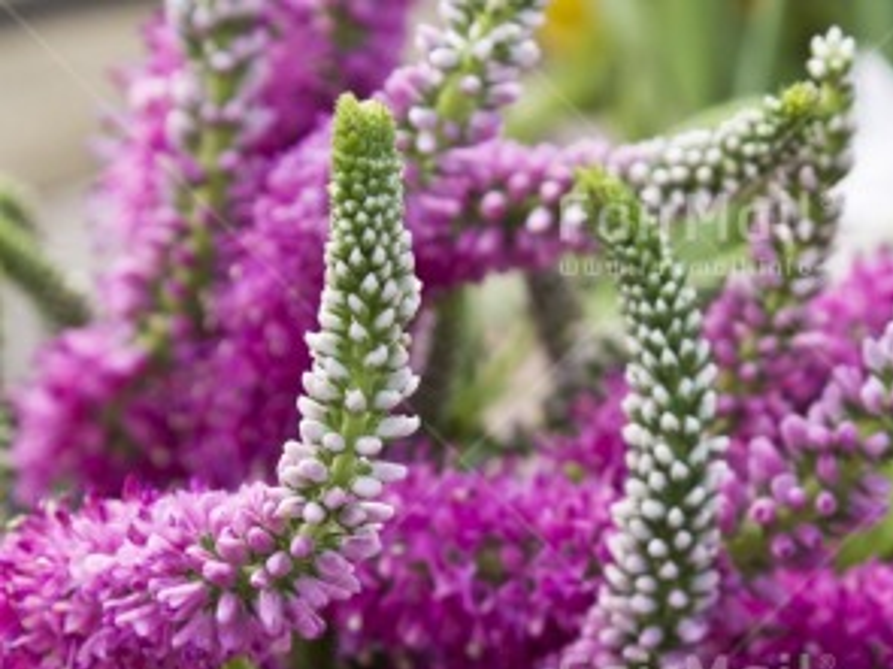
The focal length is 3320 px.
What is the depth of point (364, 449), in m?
0.355
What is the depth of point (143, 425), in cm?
47.9
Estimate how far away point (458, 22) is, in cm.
41.9
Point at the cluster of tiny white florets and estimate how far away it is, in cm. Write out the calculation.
Position in the image: (658, 440)
Opposite edges: (622, 186), (670, 646)
Size in pixels = √((670 − 622)² + (646 − 186)²) = 462 px
Physical size ≈ 5.5 cm
Distance from the camera = focal length × physical size / size in pixels = 3320 × 5.5 / 462 = 39.5 cm
